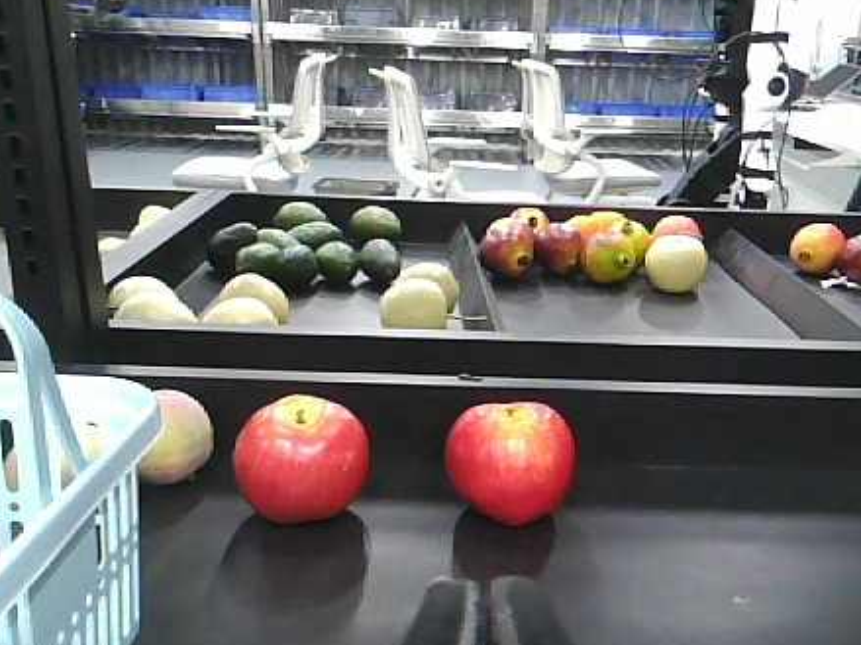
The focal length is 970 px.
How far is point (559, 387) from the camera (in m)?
0.81
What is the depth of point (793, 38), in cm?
211.3
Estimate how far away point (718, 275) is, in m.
1.45
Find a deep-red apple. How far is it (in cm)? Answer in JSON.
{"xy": [510, 453], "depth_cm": 69.7}
